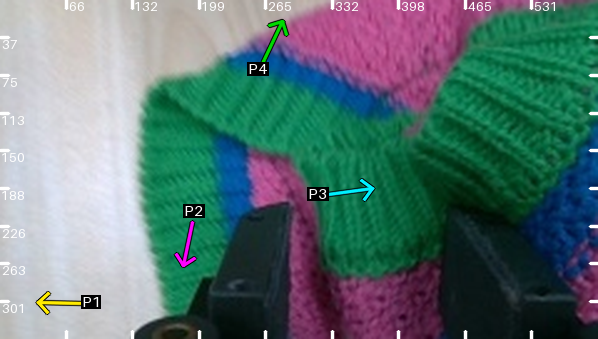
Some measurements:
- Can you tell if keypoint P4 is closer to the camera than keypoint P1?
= No.
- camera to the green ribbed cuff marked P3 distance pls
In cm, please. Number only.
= 9.5
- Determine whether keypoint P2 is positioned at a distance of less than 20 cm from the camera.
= Yes.
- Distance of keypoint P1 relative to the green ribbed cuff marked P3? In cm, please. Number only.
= 7.9
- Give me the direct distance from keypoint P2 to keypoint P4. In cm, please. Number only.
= 7.1
